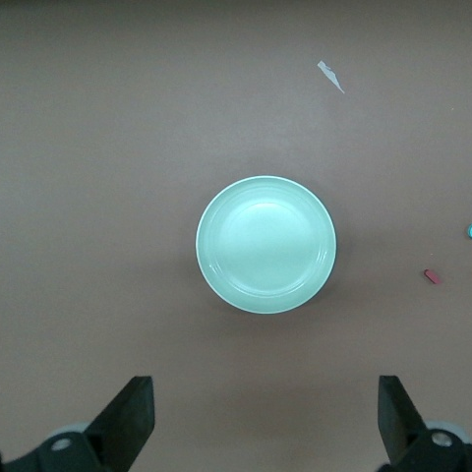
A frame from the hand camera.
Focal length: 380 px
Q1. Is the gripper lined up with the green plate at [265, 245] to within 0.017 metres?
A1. no

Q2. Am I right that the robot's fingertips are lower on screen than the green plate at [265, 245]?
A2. yes

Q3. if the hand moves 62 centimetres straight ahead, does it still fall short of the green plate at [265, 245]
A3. no

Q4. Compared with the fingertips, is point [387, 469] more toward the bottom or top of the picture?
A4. bottom

